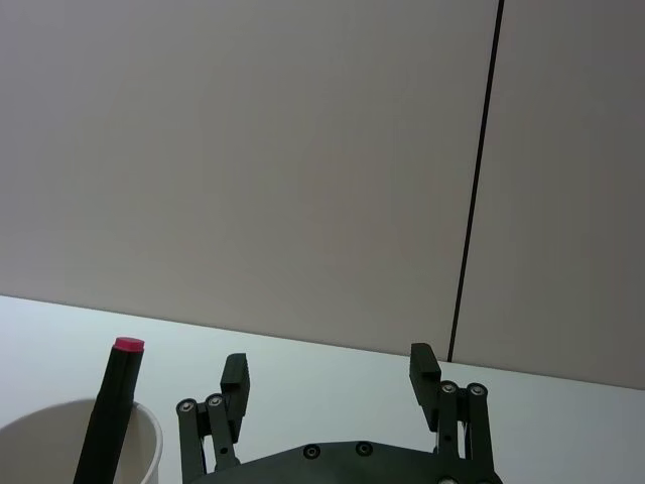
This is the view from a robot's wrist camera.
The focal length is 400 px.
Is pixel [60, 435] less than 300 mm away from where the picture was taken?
Yes.
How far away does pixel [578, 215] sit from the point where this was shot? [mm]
342 mm.
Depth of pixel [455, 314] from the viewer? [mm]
404 mm.
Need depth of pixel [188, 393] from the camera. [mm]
381 mm.
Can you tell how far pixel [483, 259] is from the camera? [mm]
377 mm.
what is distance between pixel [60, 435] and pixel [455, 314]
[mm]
339 mm.
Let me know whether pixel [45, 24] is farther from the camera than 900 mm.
No.
